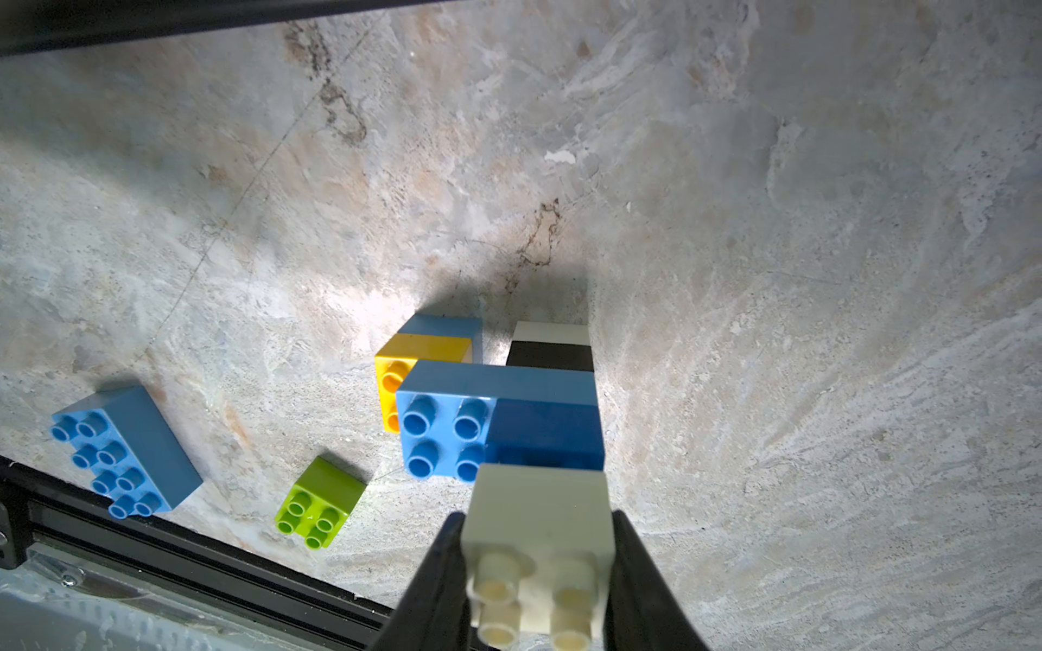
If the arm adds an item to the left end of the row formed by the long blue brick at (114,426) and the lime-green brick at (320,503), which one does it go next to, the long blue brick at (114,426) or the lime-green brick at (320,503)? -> The long blue brick.
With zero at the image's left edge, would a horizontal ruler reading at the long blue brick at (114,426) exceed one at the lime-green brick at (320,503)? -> No.
